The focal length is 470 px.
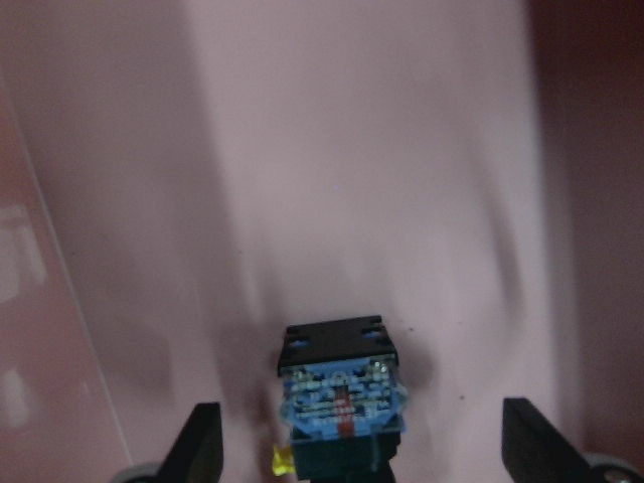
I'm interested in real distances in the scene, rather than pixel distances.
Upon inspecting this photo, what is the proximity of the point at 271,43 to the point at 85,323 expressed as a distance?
0.353ft

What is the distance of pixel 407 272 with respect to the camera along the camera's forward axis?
0.154m

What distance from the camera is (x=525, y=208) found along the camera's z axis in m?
0.149

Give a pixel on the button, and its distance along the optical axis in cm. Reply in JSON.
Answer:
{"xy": [341, 397], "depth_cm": 13.3}

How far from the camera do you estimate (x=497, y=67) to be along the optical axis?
0.139m

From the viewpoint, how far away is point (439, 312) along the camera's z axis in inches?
6.20

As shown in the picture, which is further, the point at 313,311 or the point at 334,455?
the point at 313,311

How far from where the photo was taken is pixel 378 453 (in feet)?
0.448

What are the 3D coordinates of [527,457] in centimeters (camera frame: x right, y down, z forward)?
(5.2, 5.5, 11.9)

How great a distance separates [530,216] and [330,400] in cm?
8.5

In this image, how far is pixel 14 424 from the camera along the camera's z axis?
0.127 meters

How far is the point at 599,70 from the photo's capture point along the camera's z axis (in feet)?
0.458

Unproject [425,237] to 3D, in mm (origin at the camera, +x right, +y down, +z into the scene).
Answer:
(33, -2, 151)

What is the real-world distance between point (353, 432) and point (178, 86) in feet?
0.373

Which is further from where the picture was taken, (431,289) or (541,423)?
(431,289)

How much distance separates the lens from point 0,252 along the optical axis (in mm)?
130
